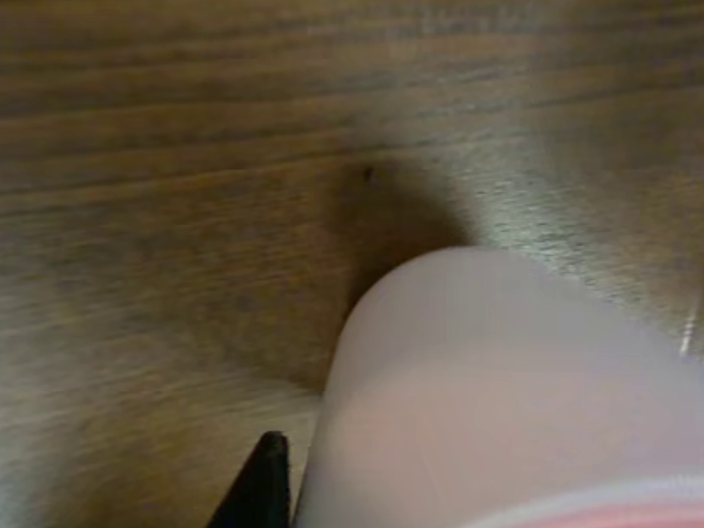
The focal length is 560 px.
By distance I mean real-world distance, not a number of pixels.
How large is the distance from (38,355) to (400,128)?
0.085m

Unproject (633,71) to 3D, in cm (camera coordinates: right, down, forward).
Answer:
(6.1, -4.2, 12.6)

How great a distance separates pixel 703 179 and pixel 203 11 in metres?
0.125

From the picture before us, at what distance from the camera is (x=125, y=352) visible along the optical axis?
11.3 centimetres

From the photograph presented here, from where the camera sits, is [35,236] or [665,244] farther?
[665,244]

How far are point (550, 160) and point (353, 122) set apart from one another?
0.048 m

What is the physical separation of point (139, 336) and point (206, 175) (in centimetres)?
3.7

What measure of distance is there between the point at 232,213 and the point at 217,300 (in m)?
0.019

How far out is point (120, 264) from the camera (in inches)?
4.17

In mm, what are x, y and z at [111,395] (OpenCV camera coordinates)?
(-51, 28, 116)

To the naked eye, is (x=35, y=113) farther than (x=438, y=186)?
No

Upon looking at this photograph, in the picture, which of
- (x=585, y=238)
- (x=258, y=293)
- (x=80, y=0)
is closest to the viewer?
(x=80, y=0)

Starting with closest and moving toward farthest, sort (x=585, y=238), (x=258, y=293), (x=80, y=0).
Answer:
1. (x=80, y=0)
2. (x=258, y=293)
3. (x=585, y=238)

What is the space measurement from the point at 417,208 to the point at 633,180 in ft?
0.183

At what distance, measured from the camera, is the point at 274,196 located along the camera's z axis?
111mm

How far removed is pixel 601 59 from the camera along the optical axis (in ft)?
0.402

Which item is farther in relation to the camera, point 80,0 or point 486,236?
point 486,236

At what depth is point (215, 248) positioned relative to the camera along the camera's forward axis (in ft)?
0.364

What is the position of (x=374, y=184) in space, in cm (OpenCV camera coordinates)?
(0.4, -1.6, 11.7)

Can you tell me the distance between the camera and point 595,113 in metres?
0.127

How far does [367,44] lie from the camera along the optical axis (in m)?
0.105

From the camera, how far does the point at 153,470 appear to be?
0.126 m

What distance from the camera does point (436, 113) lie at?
0.115m
